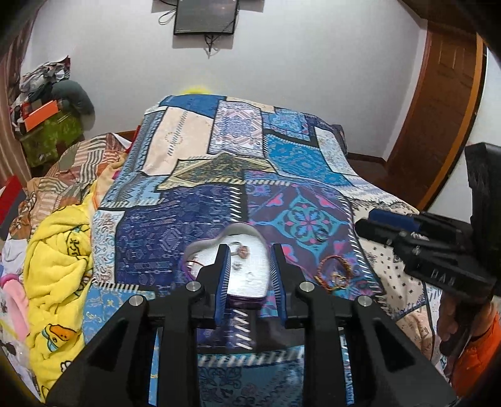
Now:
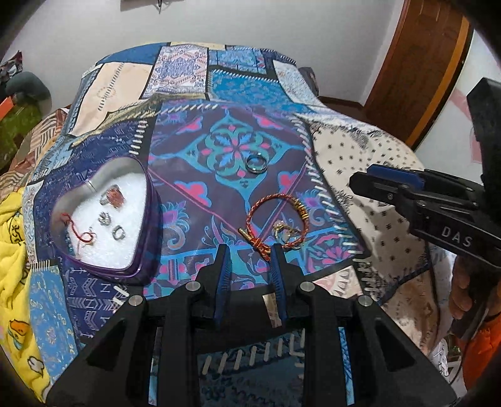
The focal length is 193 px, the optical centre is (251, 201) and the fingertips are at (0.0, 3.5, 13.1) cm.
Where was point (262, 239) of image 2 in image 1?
[326, 282]
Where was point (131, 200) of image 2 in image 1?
[254, 255]
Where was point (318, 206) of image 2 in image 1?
[356, 263]
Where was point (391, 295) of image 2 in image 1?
[398, 319]
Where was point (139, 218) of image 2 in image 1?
[265, 268]
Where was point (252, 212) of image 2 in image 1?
[320, 266]
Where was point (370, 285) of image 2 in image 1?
[385, 311]
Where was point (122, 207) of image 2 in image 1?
[248, 259]
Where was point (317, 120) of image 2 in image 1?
[356, 197]
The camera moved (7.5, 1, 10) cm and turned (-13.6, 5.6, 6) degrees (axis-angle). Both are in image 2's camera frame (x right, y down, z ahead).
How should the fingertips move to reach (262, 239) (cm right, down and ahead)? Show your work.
Match in image 1: (326, 282)
Lens distortion: too large to triangulate
Depth by eye: about 15.7 cm
Right of the camera = (x - centre x) * depth / focal length = (262 - 251) * 15.7 / 193 = 0.9 cm
Down from the camera = (y - centre y) * depth / focal length = (239 - 201) * 15.7 / 193 = 3.1 cm
From the fingertips = (right, down, depth) - fingertips = (0.9, 3.1, 15.7) - (0.0, 3.5, 13.1) = (0.9, -0.4, 2.6) cm
Is that point where the fingertips would close? no
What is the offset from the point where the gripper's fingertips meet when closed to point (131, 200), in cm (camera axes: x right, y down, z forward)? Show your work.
Match in image 1: (254, 255)
Lens distortion: too large to triangulate
Depth by eye: about 12.1 cm
Right of the camera: about -8.7 cm
Down from the camera: about -0.1 cm
From the fingertips = (right, down, depth) - fingertips = (-8.7, -0.1, 12.1) - (0.0, 3.5, 13.1) = (-8.7, -3.6, -1.0) cm
Is that point where the fingertips would close? no
